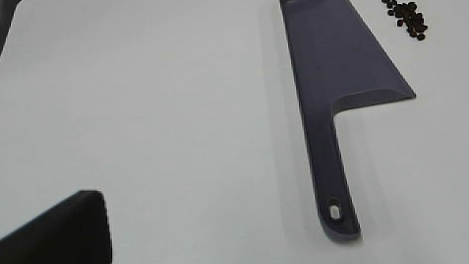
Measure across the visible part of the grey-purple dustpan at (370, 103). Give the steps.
Physical size ≈ 11.9 cm
Opposite edges: (301, 116), (415, 95)
Size in the image = sqrt((415 - 301)^2 + (116 - 95)^2) = 116 px
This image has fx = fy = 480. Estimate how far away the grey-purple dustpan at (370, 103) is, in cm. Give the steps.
Distance from the camera = focal length * physical size / size in the image = 480 * 11.9 / 116 = 49.2 cm
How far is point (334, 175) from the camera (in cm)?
43.1
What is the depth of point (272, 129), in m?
0.483
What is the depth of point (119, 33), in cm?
60.2
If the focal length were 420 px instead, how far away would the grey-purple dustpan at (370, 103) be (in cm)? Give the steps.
Distance from the camera = focal length * physical size / size in the image = 420 * 11.9 / 116 = 43.1 cm
